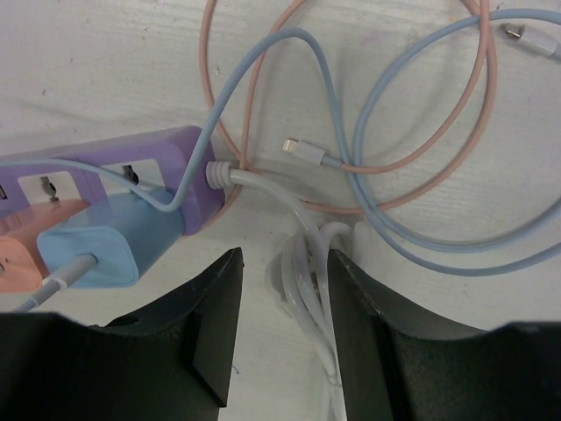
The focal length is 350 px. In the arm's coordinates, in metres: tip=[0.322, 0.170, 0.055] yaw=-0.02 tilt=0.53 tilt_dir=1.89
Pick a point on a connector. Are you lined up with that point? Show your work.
Connector: at (529, 39)
Going straight down, the gripper lands at: (295, 230)
Offset right in the picture ≈ 0.093 m
Offset up in the picture ≈ 0.087 m
Picture right, in the arm's axes = (cos(yaw), sin(yaw)) = (cos(-0.02), sin(-0.02)) = (1.000, -0.020)
Picture up, in the arm's axes = (-sin(yaw), cos(yaw)) = (0.020, 1.000)
Move = offset right × picture right + offset up × picture up = 0.093 × (1.000, -0.020) + 0.087 × (0.020, 1.000) = (0.095, 0.085) m
New position = tip + move = (0.322, 0.170) + (0.095, 0.085) = (0.417, 0.255) m
Distance to move = √(0.095² + 0.085²) = 0.127 m
Lined up (within 0.02 m)? 0.127 ≥ 0.02, so no
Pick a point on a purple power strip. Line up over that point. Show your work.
Purple power strip: at (168, 146)
Going straight down, the gripper lands at: (295, 230)
Offset right in the picture ≈ -0.055 m
Offset up in the picture ≈ 0.043 m
Picture right, in the arm's axes = (cos(yaw), sin(yaw)) = (cos(-0.02), sin(-0.02)) = (1.000, -0.020)
Picture up, in the arm's axes = (-sin(yaw), cos(yaw)) = (0.020, 1.000)
Move = offset right × picture right + offset up × picture up = -0.055 × (1.000, -0.020) + 0.043 × (0.020, 1.000) = (-0.054, 0.044) m
New position = tip + move = (0.322, 0.170) + (-0.054, 0.044) = (0.268, 0.214) m
Distance to move = √((-0.054)² + 0.044²) = 0.070 m
Lined up to begin with (within 0.02 m)? 0.070 ≥ 0.02, so no
